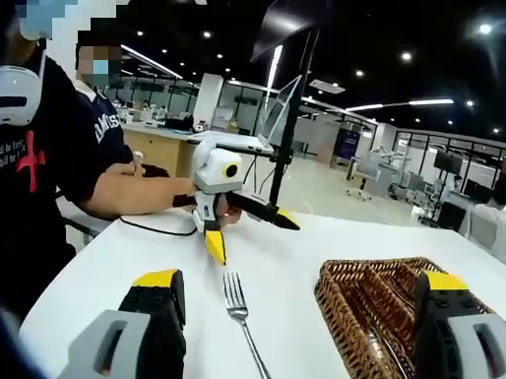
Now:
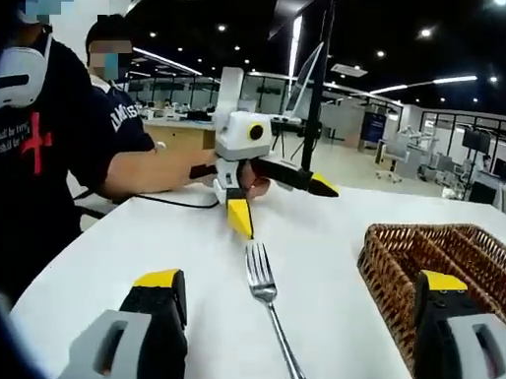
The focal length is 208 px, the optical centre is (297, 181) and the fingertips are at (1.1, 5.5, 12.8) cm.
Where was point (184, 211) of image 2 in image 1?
[166, 237]
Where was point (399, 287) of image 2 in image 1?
[342, 315]
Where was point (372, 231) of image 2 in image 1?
[326, 267]
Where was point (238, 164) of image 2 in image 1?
[215, 197]
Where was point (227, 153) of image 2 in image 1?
[206, 187]
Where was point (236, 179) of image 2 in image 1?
[213, 211]
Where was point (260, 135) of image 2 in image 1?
[234, 173]
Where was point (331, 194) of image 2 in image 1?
[293, 227]
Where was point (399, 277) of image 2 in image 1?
[342, 306]
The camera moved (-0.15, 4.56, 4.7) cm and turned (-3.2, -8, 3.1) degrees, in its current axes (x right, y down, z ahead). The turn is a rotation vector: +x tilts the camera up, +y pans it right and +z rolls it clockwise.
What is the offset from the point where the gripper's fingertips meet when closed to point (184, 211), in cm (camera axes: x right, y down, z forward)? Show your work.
In image 1: (166, 237)
Lens distortion: too large to triangulate
Estimated depth ≈ 30.3 cm
Right of the camera ≈ -18.4 cm
Down from the camera ≈ 4.9 cm
From the fingertips = (right, down, depth) − fingertips = (-18.4, 4.9, 30.3) − (1.1, 5.5, 12.8) = (-19.5, -0.6, 17.5) cm
Between the fingers? no
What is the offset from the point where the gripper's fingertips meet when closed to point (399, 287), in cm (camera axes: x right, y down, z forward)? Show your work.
In image 1: (342, 315)
Lens distortion: too large to triangulate
Estimated depth ≈ 15.1 cm
Right of the camera ≈ 9.1 cm
Down from the camera ≈ 9.5 cm
From the fingertips = (right, down, depth) − fingertips = (9.1, 9.5, 15.1) − (1.1, 5.5, 12.8) = (8.0, 4.0, 2.3) cm
Between the fingers? no
